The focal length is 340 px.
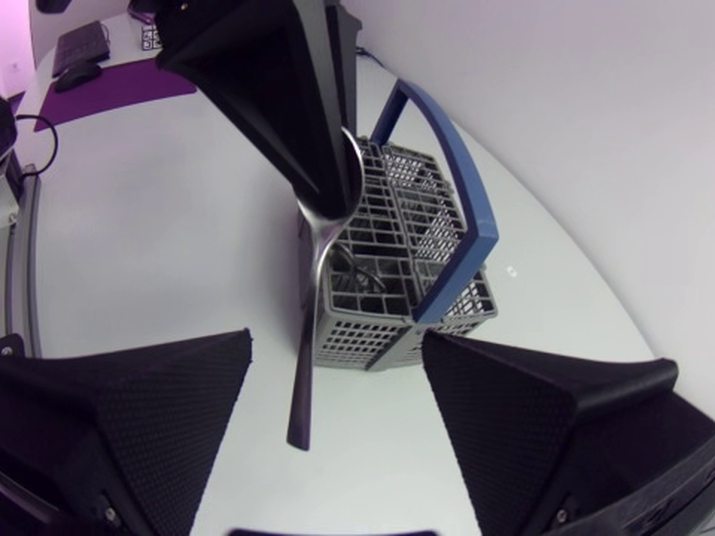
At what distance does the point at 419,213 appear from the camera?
30.9cm

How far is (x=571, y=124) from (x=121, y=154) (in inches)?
32.46

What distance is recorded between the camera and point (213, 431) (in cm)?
8.5

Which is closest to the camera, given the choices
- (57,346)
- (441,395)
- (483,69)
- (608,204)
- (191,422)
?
(191,422)

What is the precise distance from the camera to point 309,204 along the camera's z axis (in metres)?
0.12

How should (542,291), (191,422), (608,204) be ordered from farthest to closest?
(608,204), (542,291), (191,422)

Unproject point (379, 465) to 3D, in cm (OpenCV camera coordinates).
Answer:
(2.2, 18.5, 27.9)

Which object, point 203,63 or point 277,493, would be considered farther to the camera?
point 277,493

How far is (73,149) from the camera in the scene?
0.37 m

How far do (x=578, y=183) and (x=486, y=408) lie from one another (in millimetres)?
708

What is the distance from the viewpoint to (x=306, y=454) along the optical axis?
267 millimetres

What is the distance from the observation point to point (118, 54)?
58.5 centimetres

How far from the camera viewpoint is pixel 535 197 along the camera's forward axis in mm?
685

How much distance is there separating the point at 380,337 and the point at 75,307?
1.025ft

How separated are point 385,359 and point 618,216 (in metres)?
0.59

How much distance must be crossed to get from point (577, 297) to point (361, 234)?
46.6 cm

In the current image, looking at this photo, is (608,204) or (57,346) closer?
(57,346)

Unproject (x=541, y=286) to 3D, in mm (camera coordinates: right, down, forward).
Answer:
(302, 33, 498)

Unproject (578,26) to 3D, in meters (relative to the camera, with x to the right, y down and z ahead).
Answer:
(0.451, -0.469, 0.433)

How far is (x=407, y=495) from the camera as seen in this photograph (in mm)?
267

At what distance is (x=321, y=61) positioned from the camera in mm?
84

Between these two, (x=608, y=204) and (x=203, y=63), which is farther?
(x=608, y=204)

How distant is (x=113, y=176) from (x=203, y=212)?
0.523 ft
